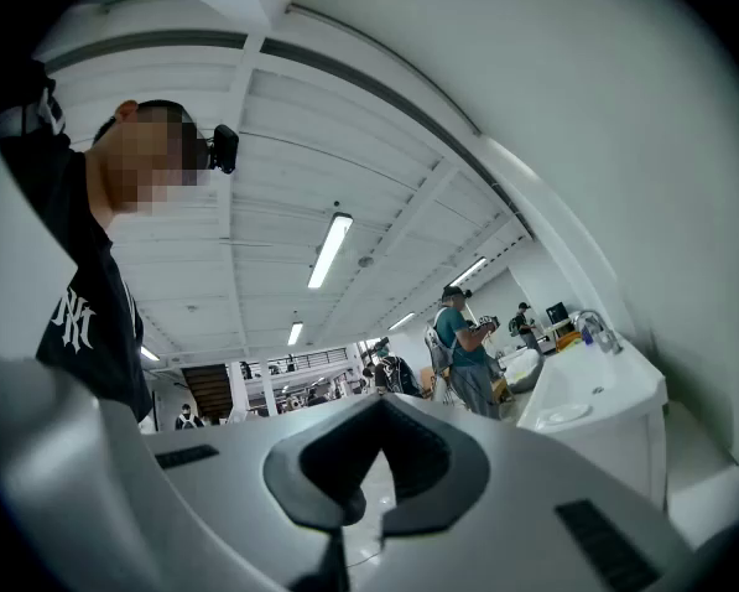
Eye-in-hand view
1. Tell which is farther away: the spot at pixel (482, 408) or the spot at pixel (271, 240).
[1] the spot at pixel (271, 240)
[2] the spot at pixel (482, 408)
[1]
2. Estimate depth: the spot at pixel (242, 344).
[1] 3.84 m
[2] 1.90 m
[1]
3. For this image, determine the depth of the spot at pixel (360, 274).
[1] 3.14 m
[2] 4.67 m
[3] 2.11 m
[1]
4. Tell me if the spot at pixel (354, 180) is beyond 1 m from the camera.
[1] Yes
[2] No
[1]
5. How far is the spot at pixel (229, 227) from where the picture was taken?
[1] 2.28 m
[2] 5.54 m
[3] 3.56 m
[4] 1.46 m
[4]
